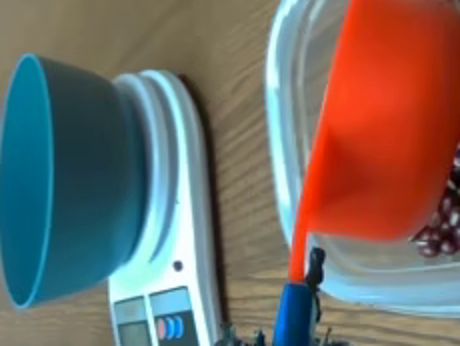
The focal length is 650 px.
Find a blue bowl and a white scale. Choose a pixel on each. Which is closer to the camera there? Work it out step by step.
Blue bowl: at (69, 167), depth ≈ 36.6 cm
White scale: at (163, 289), depth ≈ 42.9 cm
Compare the depths: 36.6 < 42.9
Answer: blue bowl
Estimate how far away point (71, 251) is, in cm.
37.7
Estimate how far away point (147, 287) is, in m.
0.446
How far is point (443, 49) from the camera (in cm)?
14.0
